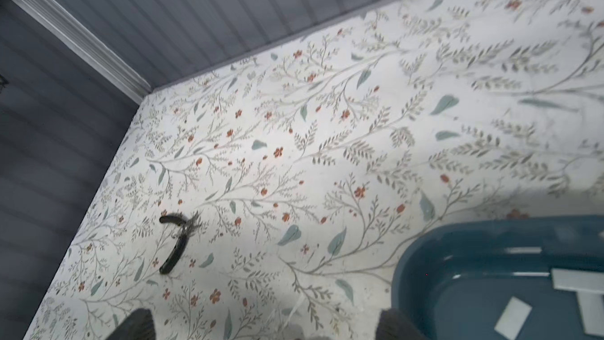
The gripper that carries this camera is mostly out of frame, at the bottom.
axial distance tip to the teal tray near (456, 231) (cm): 10.4
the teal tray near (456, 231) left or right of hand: right
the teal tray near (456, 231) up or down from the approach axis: down
